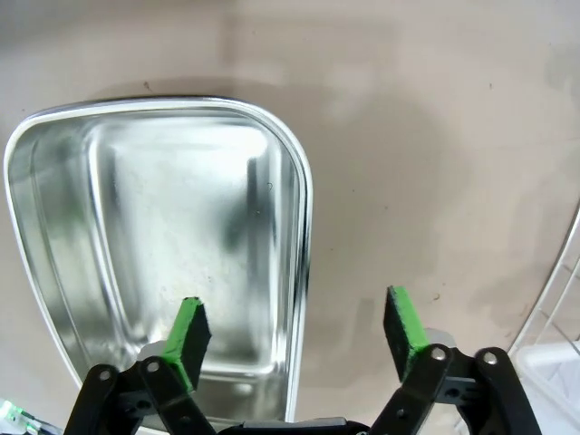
distance camera to point column 387, row 32 (cm) = 12.5
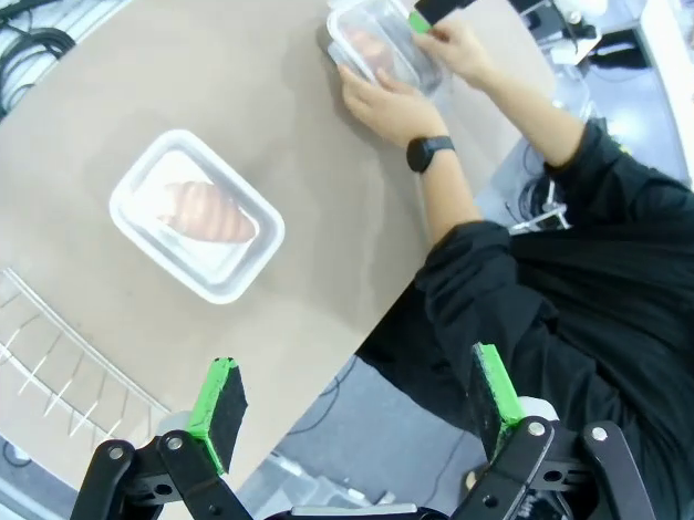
distance camera to point column 642, row 366 (cm) = 36.2
